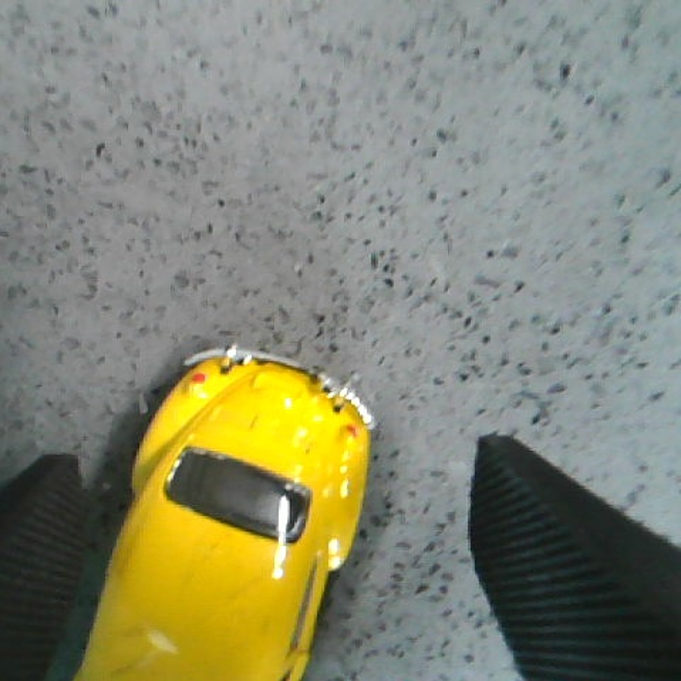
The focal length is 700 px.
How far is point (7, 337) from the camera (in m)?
0.17
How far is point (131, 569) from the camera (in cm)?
12.6
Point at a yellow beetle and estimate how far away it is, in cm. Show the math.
Pixel: (252, 465)
Opposite edges: (130, 506), (340, 564)
Size in the image = √((340 - 130)² + (564 - 506)²) = 218 px
Physical size ≈ 4.2 cm
Depth = focal length × physical size / size in the image = 700 × 4.2 / 218 = 13.5 cm
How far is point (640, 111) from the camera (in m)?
0.15
